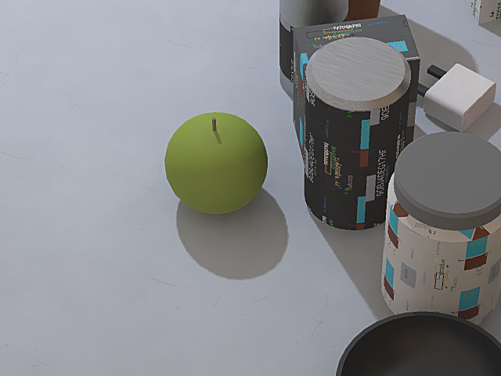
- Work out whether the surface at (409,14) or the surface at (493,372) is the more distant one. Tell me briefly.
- The surface at (409,14) is farther.
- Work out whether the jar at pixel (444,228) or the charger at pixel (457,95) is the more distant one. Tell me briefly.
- The charger is farther.
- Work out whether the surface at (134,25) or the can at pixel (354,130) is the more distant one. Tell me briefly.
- The surface at (134,25) is farther.
